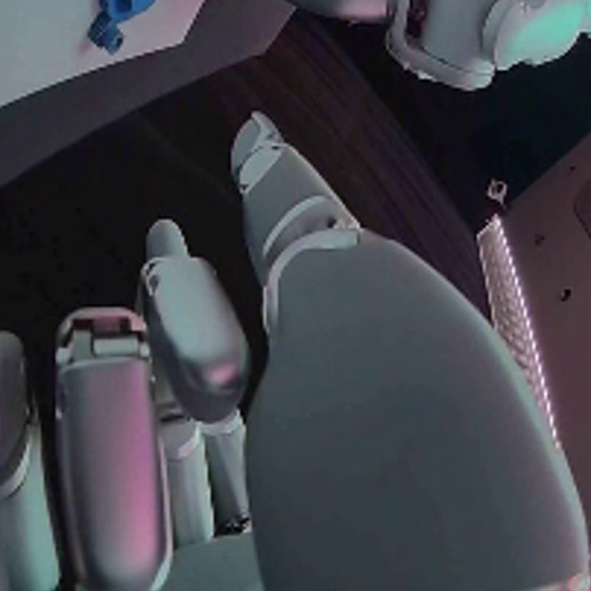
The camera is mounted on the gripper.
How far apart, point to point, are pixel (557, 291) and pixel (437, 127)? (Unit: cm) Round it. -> It's about 119 cm.
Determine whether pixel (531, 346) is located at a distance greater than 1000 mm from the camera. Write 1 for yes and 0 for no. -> 1
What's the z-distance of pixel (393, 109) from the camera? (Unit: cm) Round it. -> 253 cm, roughly.
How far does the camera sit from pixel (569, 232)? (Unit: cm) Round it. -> Close to 219 cm.
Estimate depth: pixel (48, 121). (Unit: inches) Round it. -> I'd say 11 in.
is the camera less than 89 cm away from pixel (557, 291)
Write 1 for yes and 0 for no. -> 0
